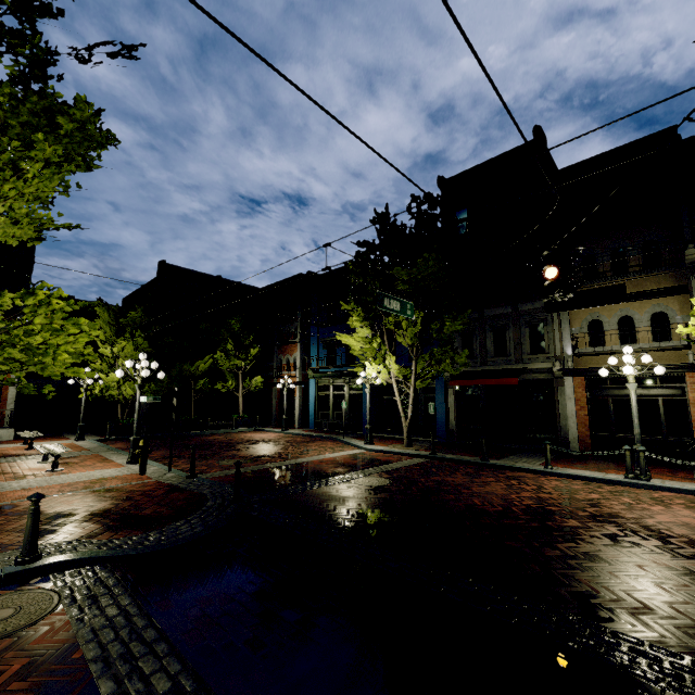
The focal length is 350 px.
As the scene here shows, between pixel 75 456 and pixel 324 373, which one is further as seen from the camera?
pixel 324 373

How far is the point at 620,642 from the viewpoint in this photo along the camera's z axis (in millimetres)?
3336

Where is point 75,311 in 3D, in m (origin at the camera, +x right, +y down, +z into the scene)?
(-19.17, -2.56, 24.48)

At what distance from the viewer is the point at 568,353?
14625 millimetres

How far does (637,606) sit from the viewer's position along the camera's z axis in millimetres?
3930

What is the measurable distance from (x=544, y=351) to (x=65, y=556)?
16.7 m

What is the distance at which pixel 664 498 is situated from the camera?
815cm

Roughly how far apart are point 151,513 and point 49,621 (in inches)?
136

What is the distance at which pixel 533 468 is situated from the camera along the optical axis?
10.9m

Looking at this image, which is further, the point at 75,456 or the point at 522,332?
the point at 522,332

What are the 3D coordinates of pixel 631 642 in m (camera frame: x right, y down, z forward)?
(2.73, 2.83, 3.34)

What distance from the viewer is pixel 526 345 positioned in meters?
15.9

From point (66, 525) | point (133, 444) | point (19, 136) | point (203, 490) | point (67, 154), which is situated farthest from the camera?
point (133, 444)

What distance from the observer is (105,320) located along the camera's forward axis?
1953 cm

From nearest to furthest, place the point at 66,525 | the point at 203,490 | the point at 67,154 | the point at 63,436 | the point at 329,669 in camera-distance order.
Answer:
the point at 329,669 → the point at 67,154 → the point at 66,525 → the point at 203,490 → the point at 63,436

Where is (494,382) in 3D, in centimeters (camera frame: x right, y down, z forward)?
(629, 151, 1484)

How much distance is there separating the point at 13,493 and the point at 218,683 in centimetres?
851

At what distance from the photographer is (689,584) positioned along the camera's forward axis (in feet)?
14.4

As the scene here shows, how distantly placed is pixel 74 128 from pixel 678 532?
12054 mm

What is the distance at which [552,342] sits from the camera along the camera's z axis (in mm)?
15188

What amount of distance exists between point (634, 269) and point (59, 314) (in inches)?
701

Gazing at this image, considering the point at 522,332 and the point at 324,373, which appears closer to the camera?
the point at 522,332

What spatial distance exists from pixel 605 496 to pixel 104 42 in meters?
13.3
